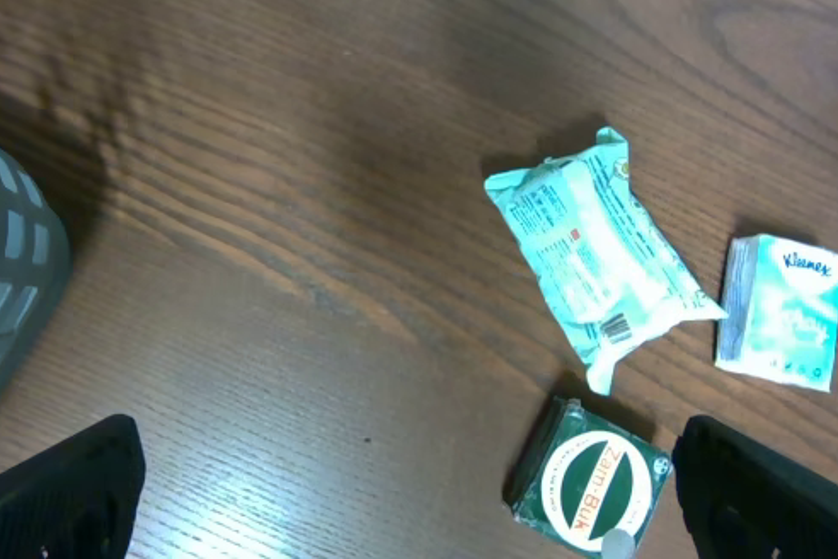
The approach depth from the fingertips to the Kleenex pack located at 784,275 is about 0.182 meters.
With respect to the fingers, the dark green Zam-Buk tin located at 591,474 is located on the right.
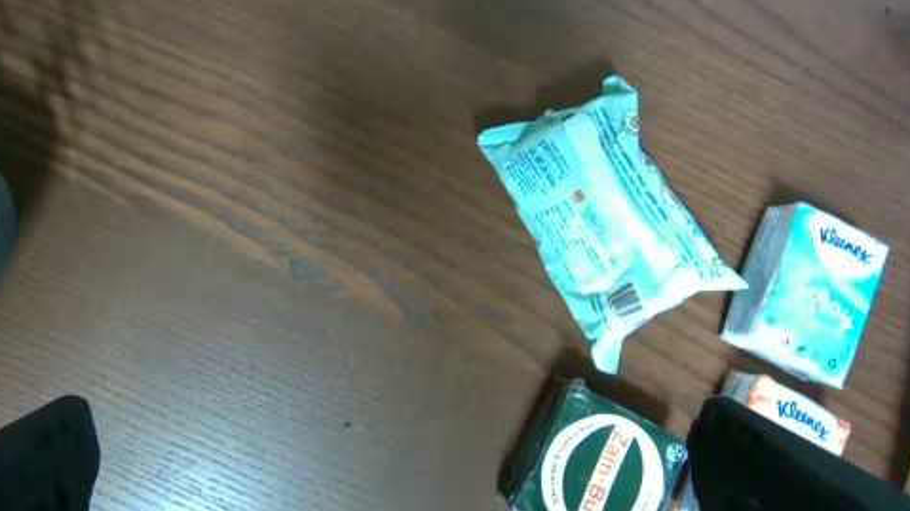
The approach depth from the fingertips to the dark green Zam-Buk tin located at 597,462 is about 0.123 meters.
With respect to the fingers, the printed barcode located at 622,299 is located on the right.
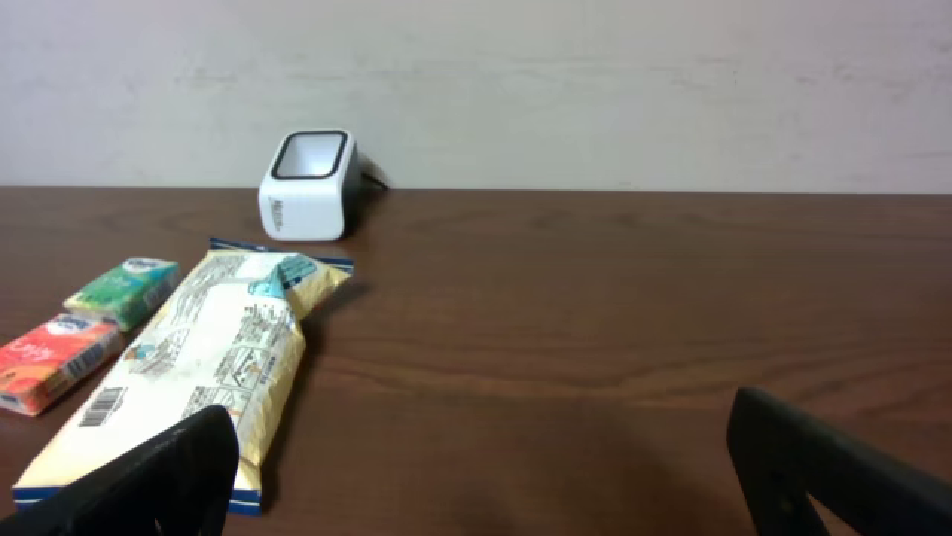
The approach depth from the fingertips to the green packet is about 0.270 meters.
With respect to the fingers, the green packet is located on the left.
